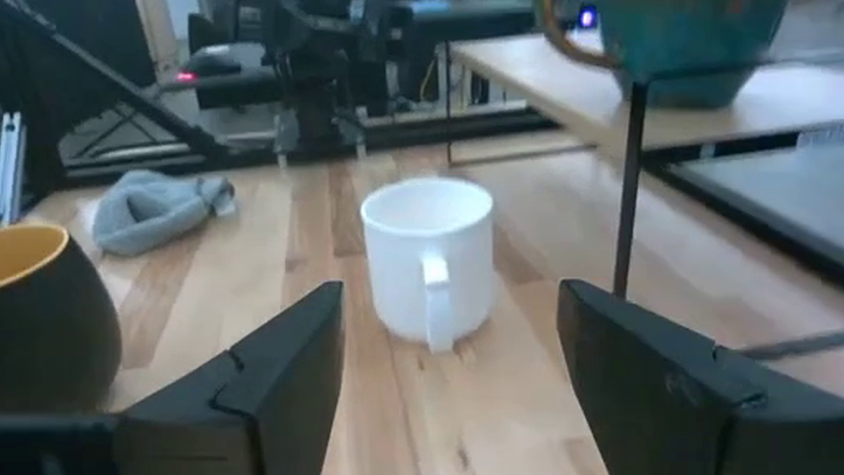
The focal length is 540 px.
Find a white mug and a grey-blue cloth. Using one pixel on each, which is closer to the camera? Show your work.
White mug: at (426, 213), depth ~ 39.0 cm
Grey-blue cloth: at (155, 205), depth ~ 54.0 cm
Compare the depths: 39.0 < 54.0
Closer: white mug
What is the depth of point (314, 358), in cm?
8.2
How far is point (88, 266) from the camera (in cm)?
31.6
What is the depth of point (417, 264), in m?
0.324
